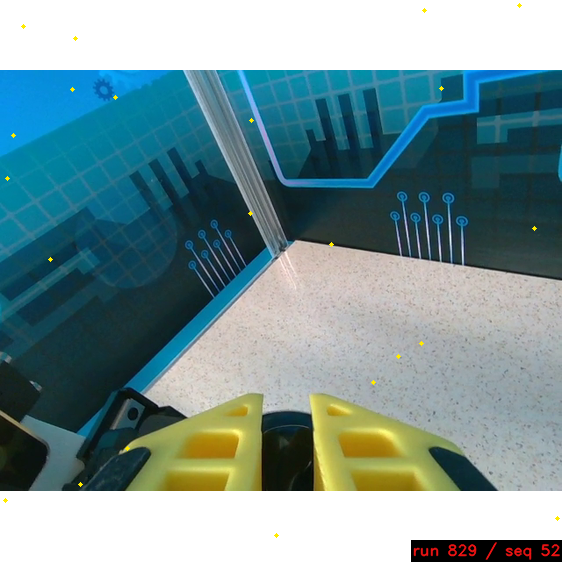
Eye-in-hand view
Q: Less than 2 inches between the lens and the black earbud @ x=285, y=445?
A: No
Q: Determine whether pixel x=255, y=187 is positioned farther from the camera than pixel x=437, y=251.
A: Yes
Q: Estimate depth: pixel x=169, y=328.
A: Estimated at 28.0 inches.
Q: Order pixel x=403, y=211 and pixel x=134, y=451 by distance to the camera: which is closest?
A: It looks like pixel x=134, y=451 is nearer.
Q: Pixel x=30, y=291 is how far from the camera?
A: Somewhere near 20.6 inches.
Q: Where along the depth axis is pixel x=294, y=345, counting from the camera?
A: Depth: 22.5 inches.
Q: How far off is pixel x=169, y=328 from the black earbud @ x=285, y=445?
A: Approximately 26.3 inches.
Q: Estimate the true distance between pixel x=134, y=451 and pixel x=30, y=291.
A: I'd say 23.1 inches.
